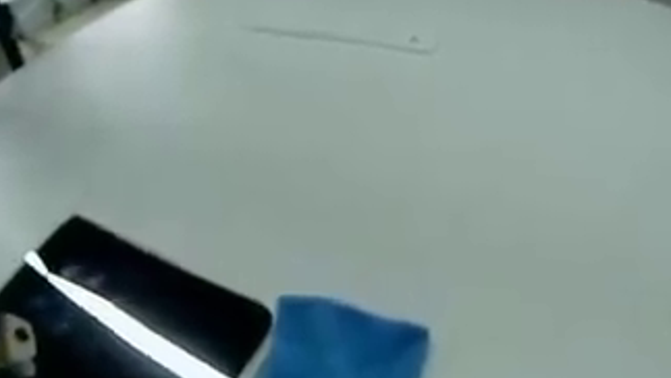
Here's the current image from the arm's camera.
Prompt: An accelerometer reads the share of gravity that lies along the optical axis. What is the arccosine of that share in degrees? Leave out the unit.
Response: 48

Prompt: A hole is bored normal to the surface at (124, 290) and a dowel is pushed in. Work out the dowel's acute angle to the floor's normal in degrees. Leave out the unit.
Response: 1

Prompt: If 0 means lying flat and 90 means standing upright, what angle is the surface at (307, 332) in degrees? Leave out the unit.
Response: 4

